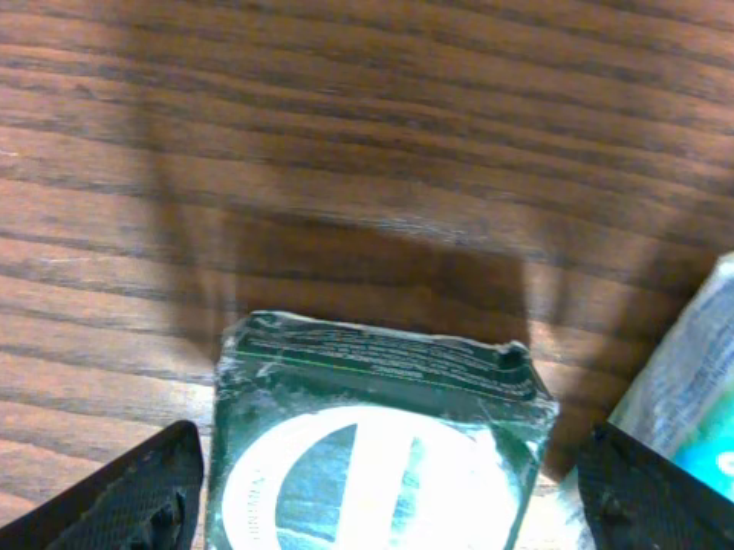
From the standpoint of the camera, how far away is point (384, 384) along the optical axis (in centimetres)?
8.5

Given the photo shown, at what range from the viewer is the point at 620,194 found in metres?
0.10

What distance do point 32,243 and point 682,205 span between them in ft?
0.43

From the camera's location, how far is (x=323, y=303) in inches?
4.11

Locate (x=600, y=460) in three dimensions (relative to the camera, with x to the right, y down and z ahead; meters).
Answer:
(0.039, 0.031, 0.081)

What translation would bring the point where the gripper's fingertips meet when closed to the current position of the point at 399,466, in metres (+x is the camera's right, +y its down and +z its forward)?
(0.003, 0.000, -0.008)

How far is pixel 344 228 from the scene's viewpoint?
0.325ft

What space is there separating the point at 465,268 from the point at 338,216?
0.092 feet

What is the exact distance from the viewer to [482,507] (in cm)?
9.0

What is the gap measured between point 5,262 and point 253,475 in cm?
6.7

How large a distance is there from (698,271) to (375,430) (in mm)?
76

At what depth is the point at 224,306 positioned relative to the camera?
0.346ft

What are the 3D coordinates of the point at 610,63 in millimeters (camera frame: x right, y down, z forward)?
(44, -38, 87)

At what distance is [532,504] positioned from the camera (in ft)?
0.41

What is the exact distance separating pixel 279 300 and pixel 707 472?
85mm

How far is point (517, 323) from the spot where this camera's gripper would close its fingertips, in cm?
4.0

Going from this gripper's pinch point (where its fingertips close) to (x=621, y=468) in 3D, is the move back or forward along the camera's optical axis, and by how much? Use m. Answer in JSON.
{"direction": "back", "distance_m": 0.020}

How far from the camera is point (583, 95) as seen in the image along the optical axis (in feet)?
0.29

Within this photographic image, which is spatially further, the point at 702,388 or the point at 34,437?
the point at 34,437

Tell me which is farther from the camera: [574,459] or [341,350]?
[574,459]

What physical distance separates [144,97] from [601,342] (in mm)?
105

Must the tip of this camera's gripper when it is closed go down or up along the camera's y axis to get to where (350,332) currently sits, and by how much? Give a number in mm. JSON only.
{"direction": "up", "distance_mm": 22}

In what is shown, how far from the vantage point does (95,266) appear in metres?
0.10

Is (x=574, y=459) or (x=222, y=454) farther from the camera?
(x=574, y=459)

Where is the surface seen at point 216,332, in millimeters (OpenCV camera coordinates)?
(-32, 12, 107)
